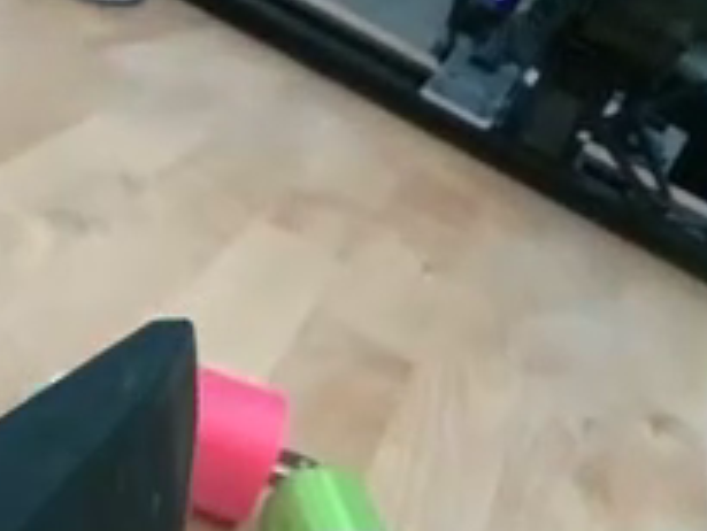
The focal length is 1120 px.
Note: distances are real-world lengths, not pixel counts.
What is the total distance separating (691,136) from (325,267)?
58.2 cm

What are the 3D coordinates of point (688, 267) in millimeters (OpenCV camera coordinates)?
(215, 0, 718)

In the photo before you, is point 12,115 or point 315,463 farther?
point 12,115

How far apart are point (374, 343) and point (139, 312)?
0.105 m

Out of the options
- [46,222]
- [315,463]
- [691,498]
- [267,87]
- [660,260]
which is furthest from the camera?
[660,260]

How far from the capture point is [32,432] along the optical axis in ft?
0.267

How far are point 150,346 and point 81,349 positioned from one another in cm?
29.3

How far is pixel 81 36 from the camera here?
1.980 ft

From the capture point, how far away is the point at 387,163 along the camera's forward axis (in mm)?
649

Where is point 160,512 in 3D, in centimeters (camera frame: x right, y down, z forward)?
(-1.6, 2.0, 9.4)

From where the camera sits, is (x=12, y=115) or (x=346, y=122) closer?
(x=12, y=115)

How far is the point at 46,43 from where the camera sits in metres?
0.578

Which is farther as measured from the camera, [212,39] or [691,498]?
[212,39]

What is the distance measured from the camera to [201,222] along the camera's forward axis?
49.2 cm

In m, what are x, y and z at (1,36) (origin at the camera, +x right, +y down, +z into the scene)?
(-0.178, -0.116, 0.559)

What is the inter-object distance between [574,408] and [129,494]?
1.428 ft

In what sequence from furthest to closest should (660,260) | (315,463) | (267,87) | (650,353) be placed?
(660,260), (267,87), (650,353), (315,463)

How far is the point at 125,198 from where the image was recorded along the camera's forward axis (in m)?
0.480

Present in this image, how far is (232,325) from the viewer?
0.435m

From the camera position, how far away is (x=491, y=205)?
663 mm

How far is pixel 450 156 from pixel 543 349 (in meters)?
0.201

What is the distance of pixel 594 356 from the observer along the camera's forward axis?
1.815ft

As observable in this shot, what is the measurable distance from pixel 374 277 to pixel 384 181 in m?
0.116
